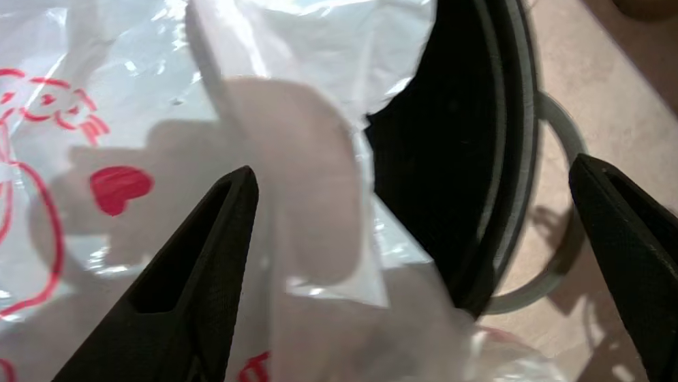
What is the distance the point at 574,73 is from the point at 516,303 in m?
0.297

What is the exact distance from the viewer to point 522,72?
0.596ft

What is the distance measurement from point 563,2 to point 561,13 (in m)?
0.016

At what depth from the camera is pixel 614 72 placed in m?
0.553

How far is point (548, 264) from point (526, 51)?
1.347 ft

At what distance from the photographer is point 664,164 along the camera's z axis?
572 mm

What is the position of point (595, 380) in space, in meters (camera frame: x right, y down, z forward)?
(0.328, 0.243, 0.536)

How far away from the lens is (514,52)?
18.2cm

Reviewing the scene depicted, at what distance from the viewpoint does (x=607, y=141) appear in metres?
0.548

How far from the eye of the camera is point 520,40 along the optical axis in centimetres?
18.1

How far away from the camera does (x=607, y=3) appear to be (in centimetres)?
54.3

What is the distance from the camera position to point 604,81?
549 millimetres

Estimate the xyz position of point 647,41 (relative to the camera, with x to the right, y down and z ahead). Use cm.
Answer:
(42.0, -20.4, 56.9)

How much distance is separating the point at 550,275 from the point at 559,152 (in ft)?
0.497

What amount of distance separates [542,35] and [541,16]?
0.078 ft

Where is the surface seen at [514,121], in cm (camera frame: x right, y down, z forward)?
(7.5, -3.0, 18.4)

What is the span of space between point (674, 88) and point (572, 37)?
18.6 cm

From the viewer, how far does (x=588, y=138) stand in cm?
54.1
